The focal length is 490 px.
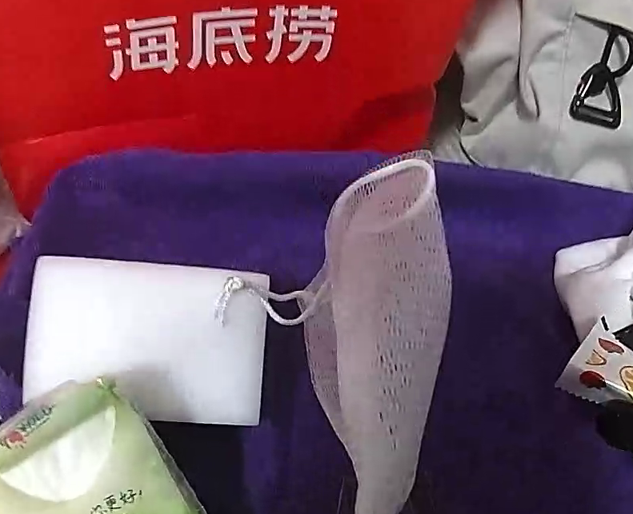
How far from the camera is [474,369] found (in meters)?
0.200

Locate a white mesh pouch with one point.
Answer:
[385, 332]

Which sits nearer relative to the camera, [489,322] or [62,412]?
[62,412]

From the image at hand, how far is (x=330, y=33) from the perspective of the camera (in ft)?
0.661

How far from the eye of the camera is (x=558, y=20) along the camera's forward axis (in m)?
0.235

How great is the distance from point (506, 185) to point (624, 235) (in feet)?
0.281

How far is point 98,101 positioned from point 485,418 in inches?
8.54

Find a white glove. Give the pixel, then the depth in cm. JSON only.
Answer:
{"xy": [625, 276], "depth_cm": 19.7}

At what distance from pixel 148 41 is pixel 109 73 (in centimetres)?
2.2

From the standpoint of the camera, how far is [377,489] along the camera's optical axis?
0.092 metres

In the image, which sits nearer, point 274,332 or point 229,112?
point 274,332

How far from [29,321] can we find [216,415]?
0.231 ft

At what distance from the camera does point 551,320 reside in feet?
0.731

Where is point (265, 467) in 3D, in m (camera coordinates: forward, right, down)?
(0.160, -0.019, 0.073)

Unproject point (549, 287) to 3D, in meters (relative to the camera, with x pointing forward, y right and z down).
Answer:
(0.237, 0.121, 0.012)

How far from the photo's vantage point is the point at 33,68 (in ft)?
0.575

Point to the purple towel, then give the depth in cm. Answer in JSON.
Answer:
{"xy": [517, 388], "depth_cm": 19.6}

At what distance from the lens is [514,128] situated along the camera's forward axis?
0.270 metres

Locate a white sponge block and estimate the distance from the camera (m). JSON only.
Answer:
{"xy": [149, 340], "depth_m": 0.144}

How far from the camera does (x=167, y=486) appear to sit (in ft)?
0.393

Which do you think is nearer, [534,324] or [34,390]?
[34,390]
